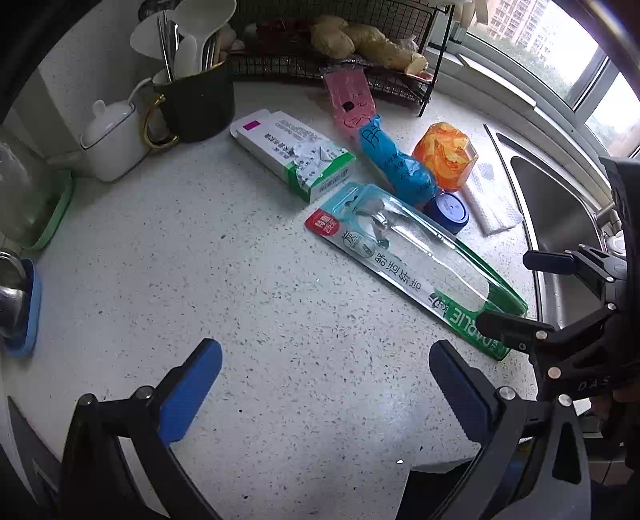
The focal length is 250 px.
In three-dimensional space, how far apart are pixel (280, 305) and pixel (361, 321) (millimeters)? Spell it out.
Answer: sixty-one millimetres
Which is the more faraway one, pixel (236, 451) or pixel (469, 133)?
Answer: pixel (469, 133)
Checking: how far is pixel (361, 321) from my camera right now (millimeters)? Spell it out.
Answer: one hundred seventy-five millimetres
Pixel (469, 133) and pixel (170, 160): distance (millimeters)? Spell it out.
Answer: four hundred thirty-one millimetres
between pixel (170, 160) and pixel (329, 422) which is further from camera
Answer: pixel (170, 160)
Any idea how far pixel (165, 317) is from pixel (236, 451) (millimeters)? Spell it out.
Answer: one hundred fourteen millimetres
